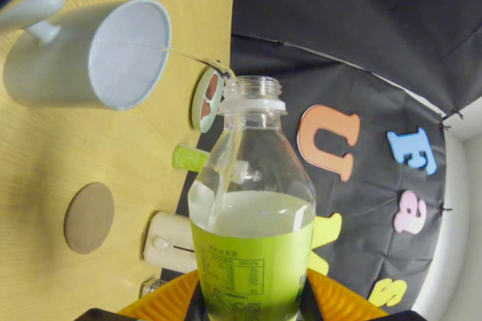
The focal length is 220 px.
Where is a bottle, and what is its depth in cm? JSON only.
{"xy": [251, 209], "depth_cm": 8.8}
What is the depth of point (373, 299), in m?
0.83
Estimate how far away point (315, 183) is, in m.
0.85
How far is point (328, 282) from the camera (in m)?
0.11
